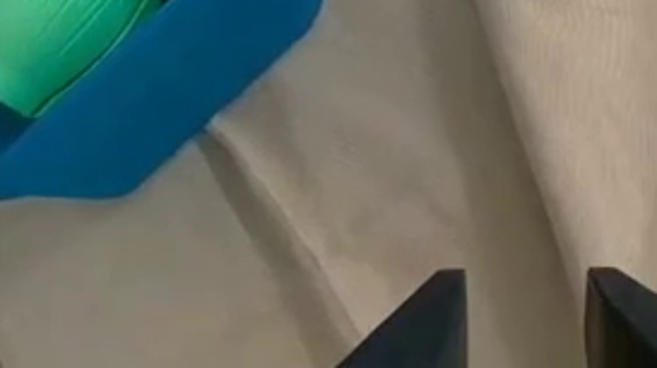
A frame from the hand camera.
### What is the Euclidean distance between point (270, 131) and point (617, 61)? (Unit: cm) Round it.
About 12 cm, straight-line.

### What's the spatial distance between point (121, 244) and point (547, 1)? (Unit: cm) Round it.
Just about 16 cm.

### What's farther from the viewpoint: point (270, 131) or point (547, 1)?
Point (270, 131) lies farther out.

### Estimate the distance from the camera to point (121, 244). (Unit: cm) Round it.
28 cm from the camera.

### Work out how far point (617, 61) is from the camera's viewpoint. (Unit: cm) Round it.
Depth: 23 cm.

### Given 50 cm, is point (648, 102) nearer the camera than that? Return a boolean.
True

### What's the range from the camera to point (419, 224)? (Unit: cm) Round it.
Roughly 25 cm from the viewpoint.

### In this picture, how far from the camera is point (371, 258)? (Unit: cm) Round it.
25 cm.

